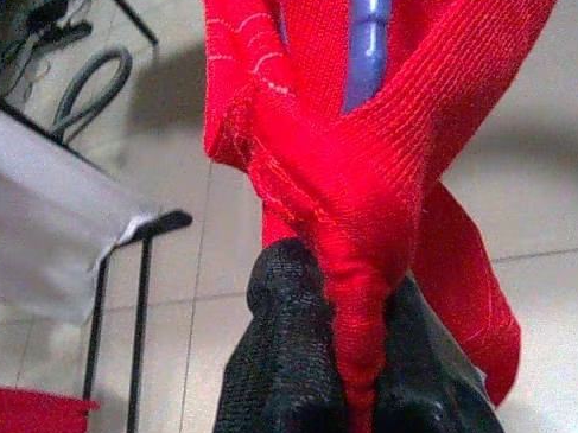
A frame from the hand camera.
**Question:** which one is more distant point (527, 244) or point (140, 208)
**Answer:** Point (140, 208)

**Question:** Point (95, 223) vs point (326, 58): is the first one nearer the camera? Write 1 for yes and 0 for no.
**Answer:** 0

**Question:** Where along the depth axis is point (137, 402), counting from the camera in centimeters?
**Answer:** About 98.5 centimetres

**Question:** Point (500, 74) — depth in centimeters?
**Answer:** About 7.7 centimetres

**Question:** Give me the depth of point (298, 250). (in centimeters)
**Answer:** About 7.2 centimetres

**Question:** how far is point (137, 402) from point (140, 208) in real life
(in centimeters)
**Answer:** About 46.3 centimetres

